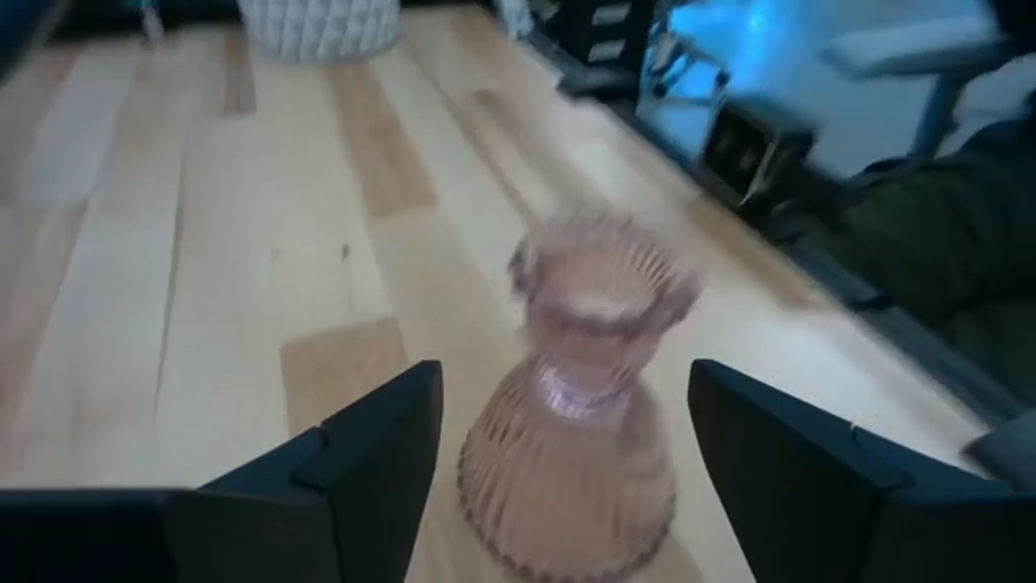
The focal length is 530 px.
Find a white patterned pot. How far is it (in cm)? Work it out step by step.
Position in the image: (311, 31)
Endpoints: (248, 31), (395, 31)
Span in the image = 395 - 248 = 147 px
Real span ≈ 12.1 cm
Depth = focal length · real span / span in the image = 530 · 12.1 / 147 = 43.6 cm
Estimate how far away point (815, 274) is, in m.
0.249
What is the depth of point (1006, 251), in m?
0.514
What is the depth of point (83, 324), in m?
0.215
